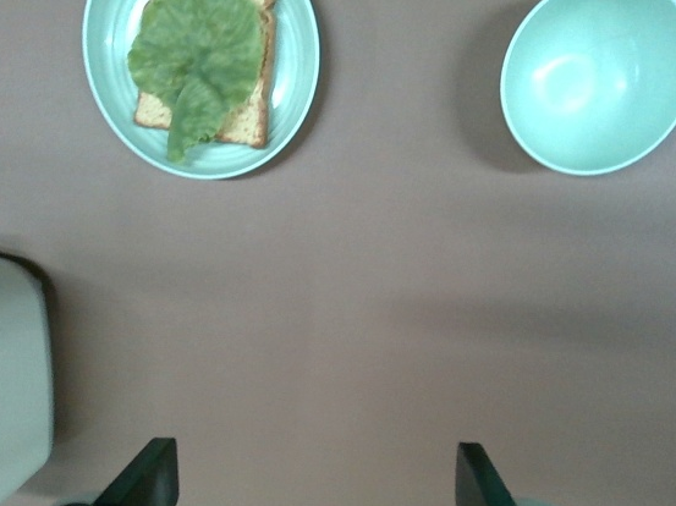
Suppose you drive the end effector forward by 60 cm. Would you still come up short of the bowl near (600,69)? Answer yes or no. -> No.
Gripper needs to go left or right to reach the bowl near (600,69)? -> Right.
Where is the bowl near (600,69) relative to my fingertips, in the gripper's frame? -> 21.1 cm right; 21.8 cm up; 22.9 cm forward.
